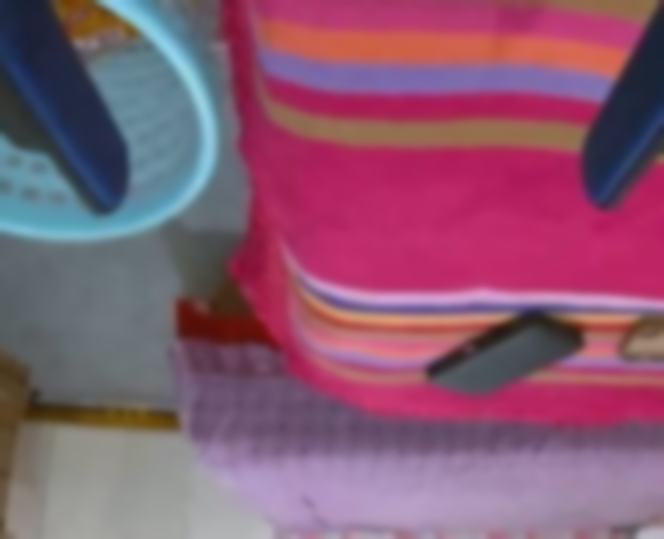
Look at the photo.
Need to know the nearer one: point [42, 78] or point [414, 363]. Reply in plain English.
Should be point [42, 78].
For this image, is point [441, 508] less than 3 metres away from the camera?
yep
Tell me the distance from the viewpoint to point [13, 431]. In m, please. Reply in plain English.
Estimated at 2.06 metres.
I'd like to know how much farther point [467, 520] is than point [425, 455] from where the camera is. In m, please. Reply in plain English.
0.99 metres.
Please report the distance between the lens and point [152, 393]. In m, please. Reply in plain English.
The camera is 2.40 metres from point [152, 393].
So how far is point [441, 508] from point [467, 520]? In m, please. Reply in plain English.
Estimated: 0.49 metres.
